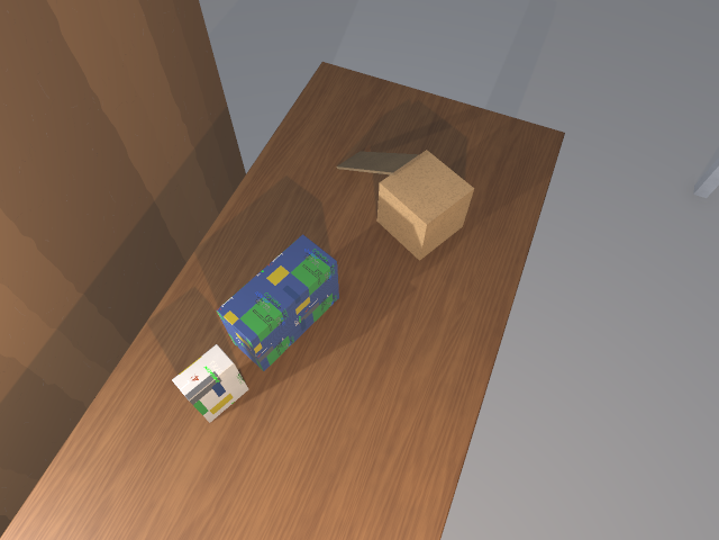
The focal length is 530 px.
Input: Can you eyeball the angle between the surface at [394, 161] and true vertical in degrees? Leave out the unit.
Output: 52
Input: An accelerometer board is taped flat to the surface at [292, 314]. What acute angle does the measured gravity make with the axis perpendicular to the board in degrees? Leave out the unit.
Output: 90
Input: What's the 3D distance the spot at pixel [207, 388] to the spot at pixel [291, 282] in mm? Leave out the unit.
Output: 181
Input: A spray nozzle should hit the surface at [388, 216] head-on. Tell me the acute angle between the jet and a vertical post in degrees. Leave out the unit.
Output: 90
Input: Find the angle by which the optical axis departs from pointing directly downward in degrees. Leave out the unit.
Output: 30
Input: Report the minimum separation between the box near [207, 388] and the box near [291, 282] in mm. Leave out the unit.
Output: 31
